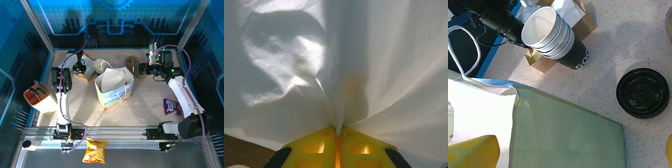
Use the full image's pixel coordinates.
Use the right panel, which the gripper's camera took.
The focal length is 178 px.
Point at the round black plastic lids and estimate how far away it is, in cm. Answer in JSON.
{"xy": [643, 93], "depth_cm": 32.8}
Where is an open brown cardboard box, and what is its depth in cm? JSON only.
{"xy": [588, 21], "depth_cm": 46.3}
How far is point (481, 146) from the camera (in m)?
0.079
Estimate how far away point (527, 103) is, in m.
0.145
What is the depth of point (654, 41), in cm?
37.9
